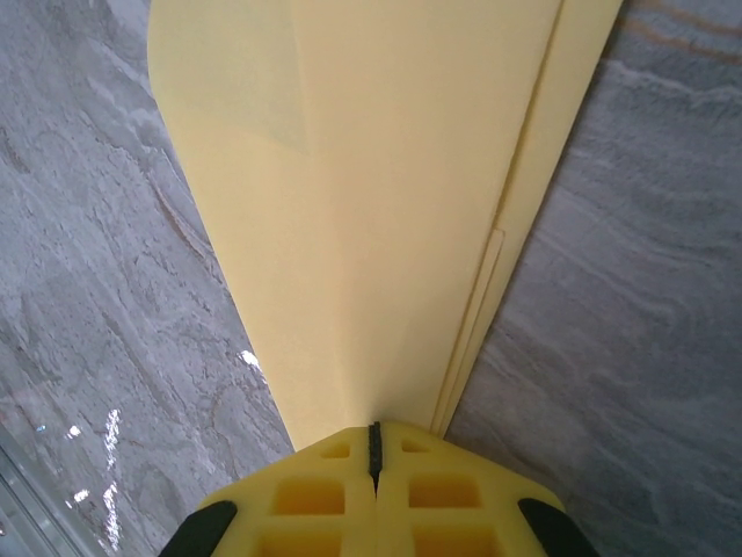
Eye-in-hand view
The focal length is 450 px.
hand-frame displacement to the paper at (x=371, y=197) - 0.001 meters left, then 0.051 meters up, then 0.006 meters forward
